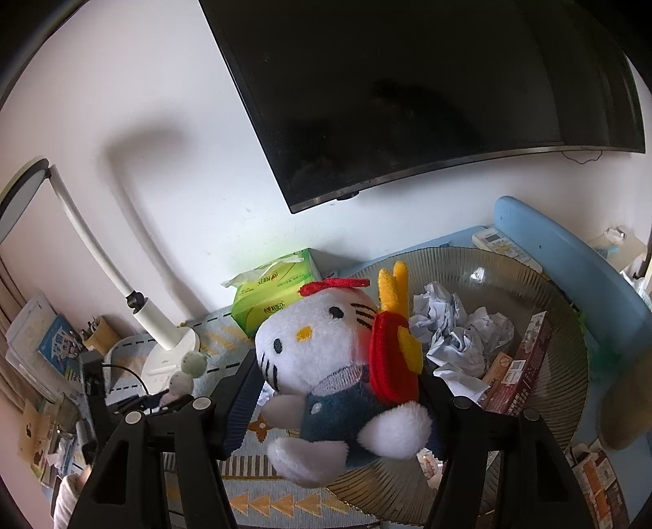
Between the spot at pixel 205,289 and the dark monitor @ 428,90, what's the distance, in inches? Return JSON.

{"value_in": 18.2}

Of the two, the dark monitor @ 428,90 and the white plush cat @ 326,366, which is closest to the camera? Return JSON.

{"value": "white plush cat"}

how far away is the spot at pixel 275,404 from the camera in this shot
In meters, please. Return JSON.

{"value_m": 0.083}

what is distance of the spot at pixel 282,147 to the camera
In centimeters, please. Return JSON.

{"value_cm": 21.5}

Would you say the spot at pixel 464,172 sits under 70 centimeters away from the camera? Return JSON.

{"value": true}

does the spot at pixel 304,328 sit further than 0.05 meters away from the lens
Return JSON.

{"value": true}

